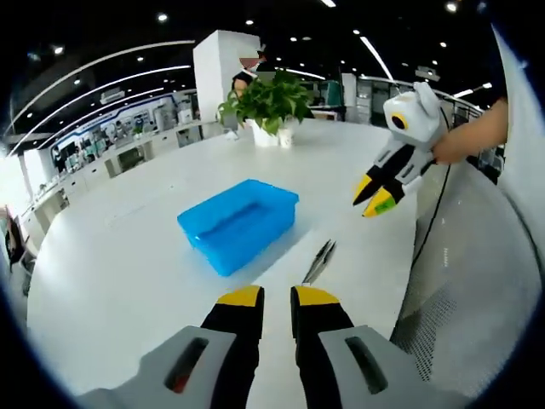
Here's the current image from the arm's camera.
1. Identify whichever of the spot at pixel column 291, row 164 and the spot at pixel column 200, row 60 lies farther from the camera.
the spot at pixel column 200, row 60
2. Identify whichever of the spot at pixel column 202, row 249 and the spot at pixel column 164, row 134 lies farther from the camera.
the spot at pixel column 164, row 134
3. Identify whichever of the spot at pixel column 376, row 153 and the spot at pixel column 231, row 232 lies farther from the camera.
the spot at pixel column 376, row 153
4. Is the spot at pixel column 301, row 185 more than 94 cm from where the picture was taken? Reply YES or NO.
NO
